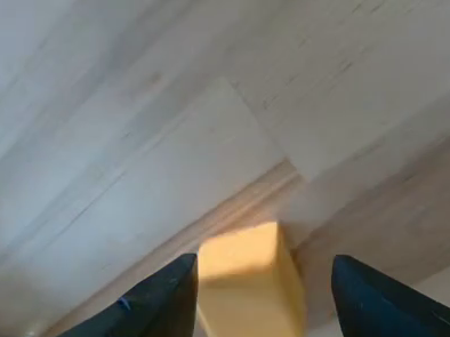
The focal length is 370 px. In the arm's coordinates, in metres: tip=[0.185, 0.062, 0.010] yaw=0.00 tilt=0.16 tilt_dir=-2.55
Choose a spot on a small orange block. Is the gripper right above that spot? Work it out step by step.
Small orange block: at (247, 290)
Where the gripper would land: (272, 273)
Offset right in the picture ≈ -0.007 m
Offset up in the picture ≈ -0.006 m
Picture right, in the arm's axes = (cos(yaw), sin(yaw)) = (cos(0.00), sin(0.00)) = (1.000, 0.000)
Picture up, in the arm's axes = (-sin(yaw), cos(yaw)) = (0.000, 1.000)
Move = offset right × picture right + offset up × picture up = -0.007 × (1.000, 0.000) + (-0.006) × (0.000, 1.000) = (-0.007, -0.006) m
Goal = tip + move = (0.185, 0.062) + (-0.007, -0.006) = (0.178, 0.056) m
Length of the move = √((-0.007)² + (-0.006)²) = 0.009 m
Lined up (within 0.02 m)? 0.009 < 0.02, so yes
